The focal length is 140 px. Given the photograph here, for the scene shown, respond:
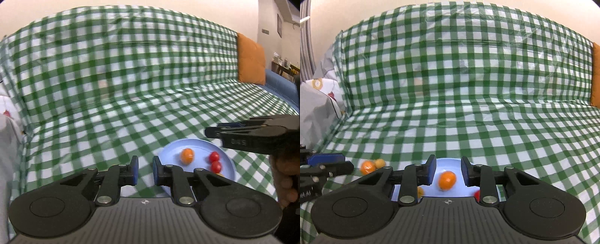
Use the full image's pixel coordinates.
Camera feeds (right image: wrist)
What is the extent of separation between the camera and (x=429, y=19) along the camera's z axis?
43.2 centimetres

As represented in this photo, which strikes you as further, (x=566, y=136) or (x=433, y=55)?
(x=433, y=55)

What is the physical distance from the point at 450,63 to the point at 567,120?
0.549 metres

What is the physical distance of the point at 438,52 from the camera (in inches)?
19.36

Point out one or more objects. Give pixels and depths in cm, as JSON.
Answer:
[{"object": "checked cloth", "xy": [469, 105], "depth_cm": 52.0}, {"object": "orange", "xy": [447, 180], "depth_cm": 25.5}, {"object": "plate", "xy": [448, 162], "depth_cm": 30.5}, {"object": "small yellow fruit", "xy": [380, 162], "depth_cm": 31.0}]

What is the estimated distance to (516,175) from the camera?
81 millimetres

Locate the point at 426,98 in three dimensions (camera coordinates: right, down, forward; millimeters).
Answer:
(-92, -114, 571)

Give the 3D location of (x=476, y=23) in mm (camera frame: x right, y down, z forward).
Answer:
(110, -410, 446)

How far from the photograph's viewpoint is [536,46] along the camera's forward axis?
468 mm

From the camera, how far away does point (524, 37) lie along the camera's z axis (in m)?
0.456

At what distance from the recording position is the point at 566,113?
47.0 centimetres

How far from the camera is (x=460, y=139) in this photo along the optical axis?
39.1 centimetres

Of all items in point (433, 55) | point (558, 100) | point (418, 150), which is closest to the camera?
point (418, 150)

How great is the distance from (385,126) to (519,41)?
637 millimetres

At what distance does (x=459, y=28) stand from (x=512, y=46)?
23.1 cm

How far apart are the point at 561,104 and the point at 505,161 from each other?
0.475 m

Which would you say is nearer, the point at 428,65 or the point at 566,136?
the point at 566,136

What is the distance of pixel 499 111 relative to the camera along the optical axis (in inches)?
18.93
